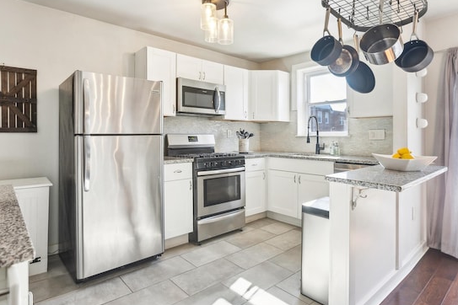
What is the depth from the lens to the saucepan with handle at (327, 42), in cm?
161.6
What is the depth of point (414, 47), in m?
1.688
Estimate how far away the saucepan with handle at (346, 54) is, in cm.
174.1
